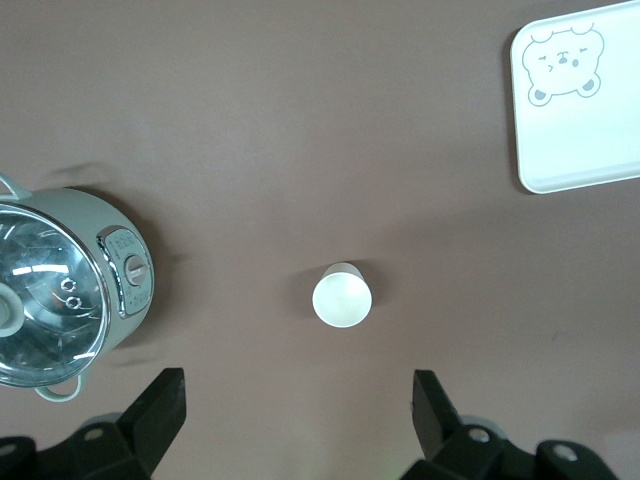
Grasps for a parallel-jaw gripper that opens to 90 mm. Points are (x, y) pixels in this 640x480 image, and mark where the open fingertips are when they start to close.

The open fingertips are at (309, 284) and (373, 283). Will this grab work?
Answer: Yes

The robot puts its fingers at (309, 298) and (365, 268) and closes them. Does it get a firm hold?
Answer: Yes

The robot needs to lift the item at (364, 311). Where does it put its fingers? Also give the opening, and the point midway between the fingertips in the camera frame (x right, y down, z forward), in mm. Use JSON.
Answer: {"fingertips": [[309, 292], [374, 292]], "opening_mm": 90, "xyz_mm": [26, 66, 532]}

